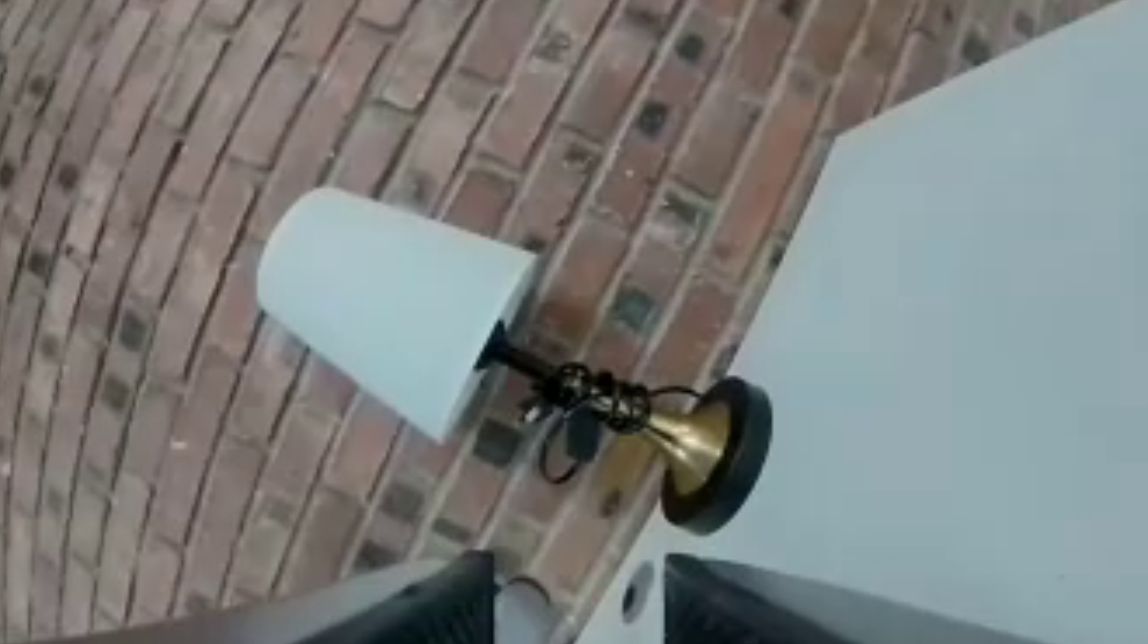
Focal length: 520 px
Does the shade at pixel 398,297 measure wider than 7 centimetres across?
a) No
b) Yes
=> b
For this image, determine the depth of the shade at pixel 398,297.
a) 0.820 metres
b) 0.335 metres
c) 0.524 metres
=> b
